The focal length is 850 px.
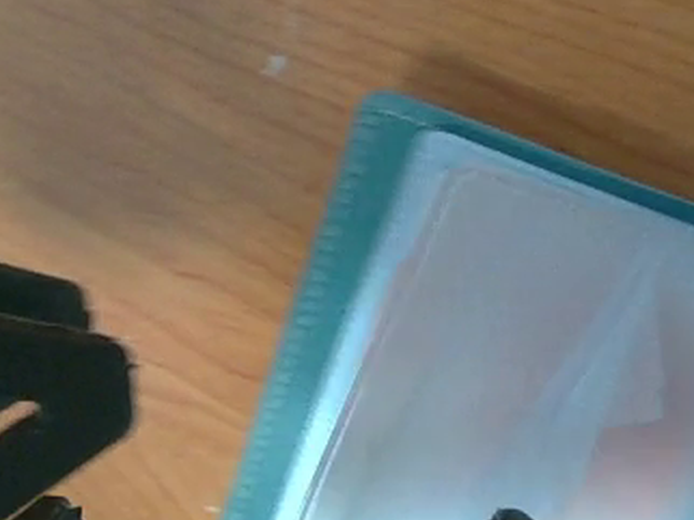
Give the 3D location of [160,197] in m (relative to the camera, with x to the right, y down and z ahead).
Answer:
(-0.043, -0.015, 0.194)

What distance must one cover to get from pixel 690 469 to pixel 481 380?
3.2 cm

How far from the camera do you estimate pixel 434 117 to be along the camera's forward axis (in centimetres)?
14.1

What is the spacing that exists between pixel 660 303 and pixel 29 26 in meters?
0.176

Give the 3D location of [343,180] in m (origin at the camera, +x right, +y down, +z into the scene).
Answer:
(-0.001, -0.014, 0.149)

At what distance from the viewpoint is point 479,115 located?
150 mm

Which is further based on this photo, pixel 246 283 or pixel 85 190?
pixel 85 190

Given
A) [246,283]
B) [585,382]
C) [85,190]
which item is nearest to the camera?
[585,382]

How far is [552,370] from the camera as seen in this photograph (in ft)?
0.433

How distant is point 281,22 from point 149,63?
39 millimetres

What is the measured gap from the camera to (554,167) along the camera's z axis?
134mm

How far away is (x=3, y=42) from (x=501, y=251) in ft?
0.534

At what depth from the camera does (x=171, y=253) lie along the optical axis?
19.2cm

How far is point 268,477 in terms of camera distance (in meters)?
0.160

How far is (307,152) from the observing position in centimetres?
17.1

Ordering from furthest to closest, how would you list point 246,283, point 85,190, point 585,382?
point 85,190 → point 246,283 → point 585,382

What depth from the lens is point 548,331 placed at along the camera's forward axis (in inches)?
5.20

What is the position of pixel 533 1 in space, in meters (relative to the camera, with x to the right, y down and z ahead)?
(0.031, -0.044, 0.144)

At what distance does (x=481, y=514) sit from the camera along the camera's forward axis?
0.454ft

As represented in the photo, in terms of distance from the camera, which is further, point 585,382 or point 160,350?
point 160,350

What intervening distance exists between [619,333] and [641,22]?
49 mm

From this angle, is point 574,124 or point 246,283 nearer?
point 574,124

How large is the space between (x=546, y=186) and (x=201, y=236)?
0.276 feet
